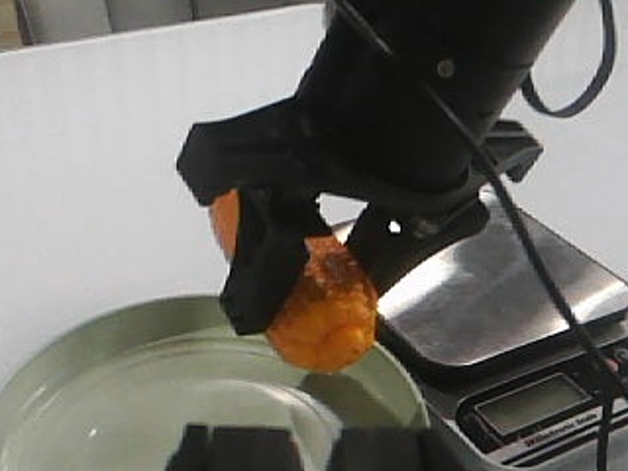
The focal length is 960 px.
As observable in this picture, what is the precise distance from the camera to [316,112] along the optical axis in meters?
0.339

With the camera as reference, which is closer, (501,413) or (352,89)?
(352,89)

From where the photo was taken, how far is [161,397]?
46.8 centimetres

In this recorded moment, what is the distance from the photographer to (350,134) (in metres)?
0.334

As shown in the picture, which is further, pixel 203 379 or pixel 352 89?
pixel 203 379

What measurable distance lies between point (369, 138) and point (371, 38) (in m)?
0.034

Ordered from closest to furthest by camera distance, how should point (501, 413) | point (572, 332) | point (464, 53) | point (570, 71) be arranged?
point (464, 53) < point (501, 413) < point (572, 332) < point (570, 71)

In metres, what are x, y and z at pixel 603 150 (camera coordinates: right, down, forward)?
(0.220, -0.065, 0.735)

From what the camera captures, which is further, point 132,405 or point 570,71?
point 570,71

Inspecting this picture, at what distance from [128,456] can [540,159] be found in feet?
1.356

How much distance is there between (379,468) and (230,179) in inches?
9.36

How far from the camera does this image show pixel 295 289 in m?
0.377

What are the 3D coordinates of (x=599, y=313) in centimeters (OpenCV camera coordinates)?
(14.6, 4.0, 49.0)

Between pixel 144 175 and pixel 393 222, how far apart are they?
0.339 metres

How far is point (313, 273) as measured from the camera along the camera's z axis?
378 millimetres

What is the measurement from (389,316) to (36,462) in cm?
18.0

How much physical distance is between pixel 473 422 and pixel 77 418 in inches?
7.23

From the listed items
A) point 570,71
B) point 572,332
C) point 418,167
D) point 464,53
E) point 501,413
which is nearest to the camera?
point 464,53

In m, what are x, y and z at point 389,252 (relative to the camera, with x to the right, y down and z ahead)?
(0.031, 0.007, 0.393)

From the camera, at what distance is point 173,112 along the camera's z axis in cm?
77.8

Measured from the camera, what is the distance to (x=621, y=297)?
50.1 cm

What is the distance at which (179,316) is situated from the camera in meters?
0.500

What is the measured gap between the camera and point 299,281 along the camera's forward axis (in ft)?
1.227
